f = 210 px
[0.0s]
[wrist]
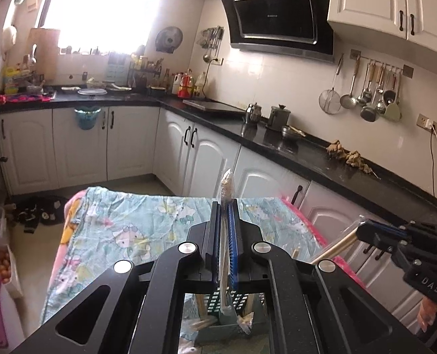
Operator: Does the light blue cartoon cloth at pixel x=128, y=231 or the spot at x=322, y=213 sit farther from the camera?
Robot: The spot at x=322, y=213
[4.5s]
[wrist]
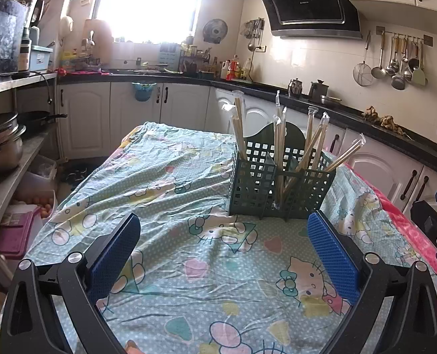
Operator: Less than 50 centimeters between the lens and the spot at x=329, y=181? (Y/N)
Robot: Y
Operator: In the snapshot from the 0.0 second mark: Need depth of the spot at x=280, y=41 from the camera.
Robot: 114.5 centimeters
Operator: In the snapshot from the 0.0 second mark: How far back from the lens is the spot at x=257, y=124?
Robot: 132.5 centimeters
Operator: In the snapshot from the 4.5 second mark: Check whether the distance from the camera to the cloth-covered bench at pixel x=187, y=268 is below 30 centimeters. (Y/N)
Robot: Y
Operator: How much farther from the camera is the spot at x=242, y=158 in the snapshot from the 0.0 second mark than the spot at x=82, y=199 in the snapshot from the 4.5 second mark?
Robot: 71.7 centimeters
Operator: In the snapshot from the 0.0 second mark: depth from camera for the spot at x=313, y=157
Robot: 92.7 centimeters
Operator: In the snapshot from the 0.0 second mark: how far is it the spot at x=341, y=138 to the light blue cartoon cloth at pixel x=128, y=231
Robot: 123.7 centimeters
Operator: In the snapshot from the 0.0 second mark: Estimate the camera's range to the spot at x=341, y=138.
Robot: 110.8 centimeters
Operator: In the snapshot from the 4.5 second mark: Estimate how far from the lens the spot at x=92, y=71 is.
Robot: 118.3 centimeters
